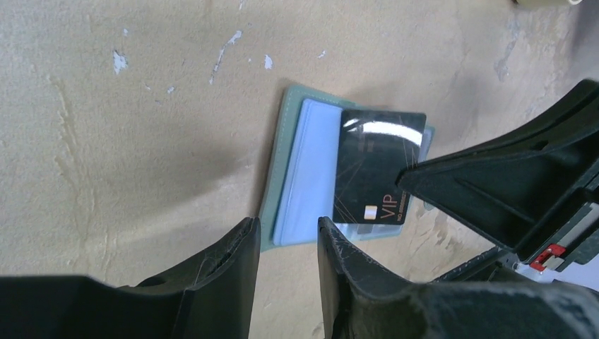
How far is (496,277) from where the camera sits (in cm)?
42.1

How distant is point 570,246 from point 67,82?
253 millimetres

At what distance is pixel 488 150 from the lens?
186 millimetres

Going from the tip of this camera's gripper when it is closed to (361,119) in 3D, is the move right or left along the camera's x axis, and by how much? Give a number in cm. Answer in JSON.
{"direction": "right", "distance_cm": 4.6}

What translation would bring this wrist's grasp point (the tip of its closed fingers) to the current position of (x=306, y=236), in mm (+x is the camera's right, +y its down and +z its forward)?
(10, 20, 64)

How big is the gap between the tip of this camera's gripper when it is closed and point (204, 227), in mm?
55

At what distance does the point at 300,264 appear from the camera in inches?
8.91

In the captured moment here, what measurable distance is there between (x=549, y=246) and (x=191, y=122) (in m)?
0.202

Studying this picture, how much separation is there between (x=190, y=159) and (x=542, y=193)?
0.648 ft

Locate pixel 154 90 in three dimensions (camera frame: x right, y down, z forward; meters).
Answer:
(-0.068, -0.038, 0.137)

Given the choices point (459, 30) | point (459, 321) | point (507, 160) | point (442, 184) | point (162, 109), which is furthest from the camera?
point (459, 30)

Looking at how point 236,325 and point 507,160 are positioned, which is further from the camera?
point 507,160

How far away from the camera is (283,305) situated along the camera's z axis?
0.230 m

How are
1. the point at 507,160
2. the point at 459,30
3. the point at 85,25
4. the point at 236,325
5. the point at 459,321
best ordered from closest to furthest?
the point at 459,321, the point at 236,325, the point at 85,25, the point at 507,160, the point at 459,30

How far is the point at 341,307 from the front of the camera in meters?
0.066

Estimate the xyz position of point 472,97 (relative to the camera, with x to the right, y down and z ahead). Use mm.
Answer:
(164, -73, 293)

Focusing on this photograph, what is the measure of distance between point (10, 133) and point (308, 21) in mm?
145

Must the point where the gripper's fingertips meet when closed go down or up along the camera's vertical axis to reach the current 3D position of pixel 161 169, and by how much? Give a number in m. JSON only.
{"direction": "up", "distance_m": 0.027}

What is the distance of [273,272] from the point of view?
0.701 ft

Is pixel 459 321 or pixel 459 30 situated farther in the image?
pixel 459 30

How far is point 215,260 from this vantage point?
88mm

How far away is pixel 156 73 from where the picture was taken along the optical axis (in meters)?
0.136

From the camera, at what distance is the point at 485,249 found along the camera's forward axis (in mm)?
438

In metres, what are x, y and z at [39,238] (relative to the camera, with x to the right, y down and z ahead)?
(-0.114, 0.028, 0.129)

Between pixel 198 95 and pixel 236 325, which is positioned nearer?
pixel 236 325

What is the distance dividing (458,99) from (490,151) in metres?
0.117
